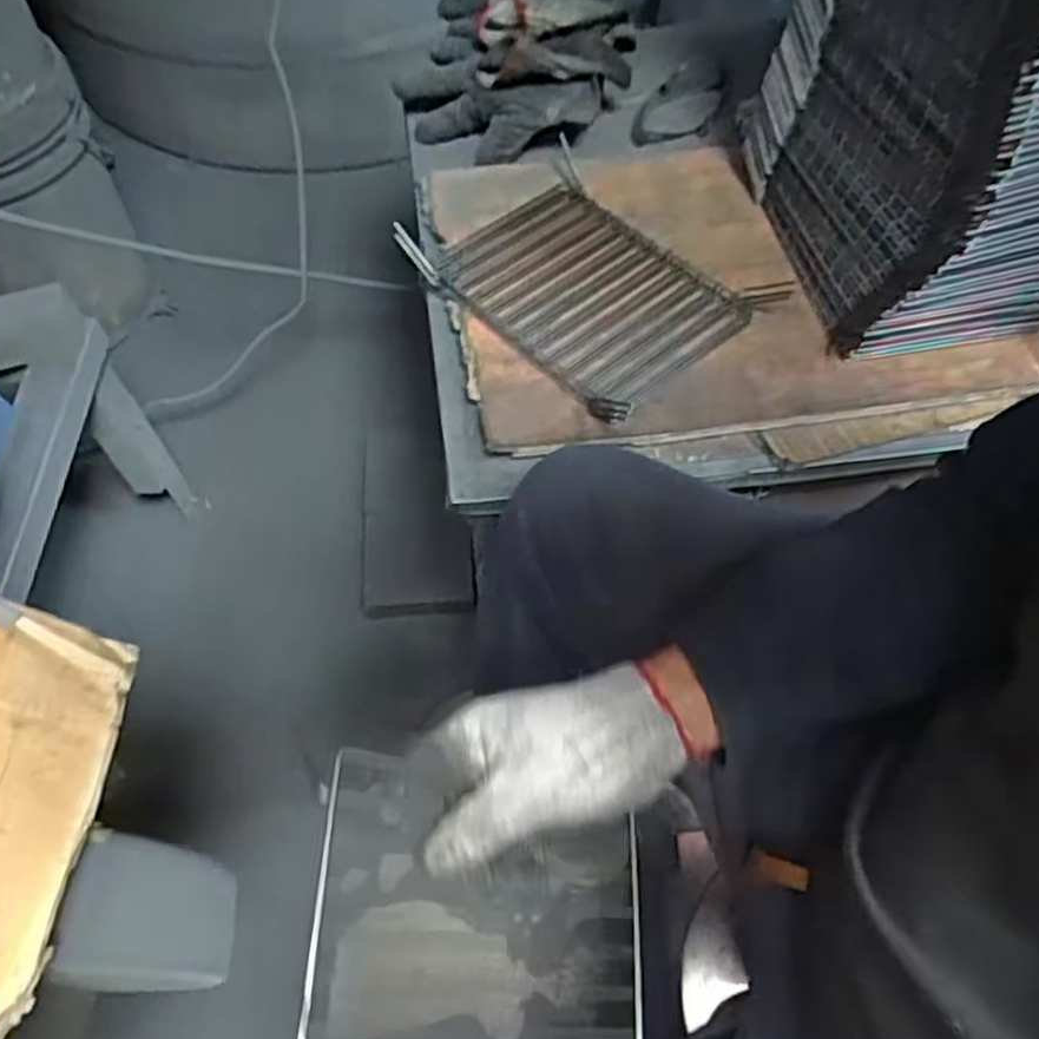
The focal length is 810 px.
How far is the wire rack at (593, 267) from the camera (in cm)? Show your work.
Opposite edges: (396, 226), (634, 412)
Real size ≈ 28.1 cm
Apparent size = √((634 − 396)² + (412 − 226)²) = 302 px
Depth = focal length × real size ÷ apparent size = 810 × 28.1 ÷ 302 = 75.4 cm
